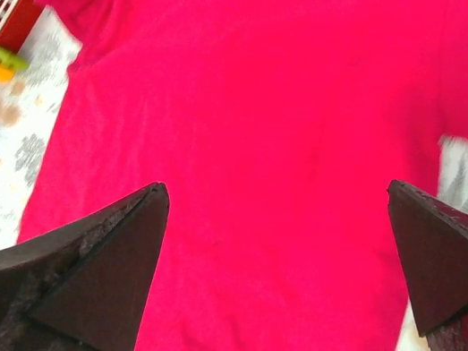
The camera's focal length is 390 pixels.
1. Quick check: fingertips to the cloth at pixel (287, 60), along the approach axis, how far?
Approximately 24 centimetres.
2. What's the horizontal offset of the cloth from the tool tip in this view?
1 centimetre to the right.
